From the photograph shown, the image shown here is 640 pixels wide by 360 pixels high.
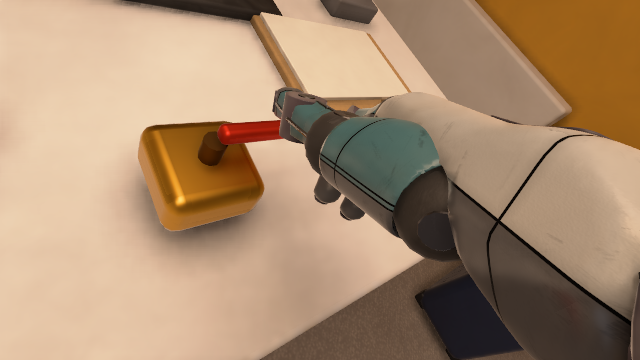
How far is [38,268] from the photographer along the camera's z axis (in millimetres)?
218

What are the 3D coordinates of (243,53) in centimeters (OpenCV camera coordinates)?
(-10.6, -17.6, 45.0)

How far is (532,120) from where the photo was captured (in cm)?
154.6

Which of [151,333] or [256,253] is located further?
[256,253]

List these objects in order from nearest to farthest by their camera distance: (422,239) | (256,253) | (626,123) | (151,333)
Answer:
(422,239)
(151,333)
(256,253)
(626,123)

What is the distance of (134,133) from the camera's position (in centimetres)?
30.5

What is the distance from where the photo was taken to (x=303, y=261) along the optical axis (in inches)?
12.67

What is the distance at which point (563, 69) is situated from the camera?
5.119 feet

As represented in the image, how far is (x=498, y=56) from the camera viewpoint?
1607mm

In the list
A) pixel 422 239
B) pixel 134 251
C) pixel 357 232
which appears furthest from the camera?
pixel 357 232

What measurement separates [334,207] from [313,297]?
11.1 cm

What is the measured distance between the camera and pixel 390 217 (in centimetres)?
10.2

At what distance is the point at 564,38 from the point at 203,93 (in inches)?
72.13

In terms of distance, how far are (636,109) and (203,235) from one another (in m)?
1.88

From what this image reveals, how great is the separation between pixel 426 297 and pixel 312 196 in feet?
3.59

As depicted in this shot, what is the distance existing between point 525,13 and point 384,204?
6.643 ft

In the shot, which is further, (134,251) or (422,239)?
(134,251)

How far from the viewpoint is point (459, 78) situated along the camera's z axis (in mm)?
1766

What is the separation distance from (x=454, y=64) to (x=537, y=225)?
1950 mm

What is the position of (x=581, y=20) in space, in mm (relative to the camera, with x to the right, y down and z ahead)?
(1196, -729, 1481)

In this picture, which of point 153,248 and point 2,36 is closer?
point 153,248

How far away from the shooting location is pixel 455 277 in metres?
1.22

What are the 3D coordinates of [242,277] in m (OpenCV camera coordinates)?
(-0.068, 0.085, 0.283)
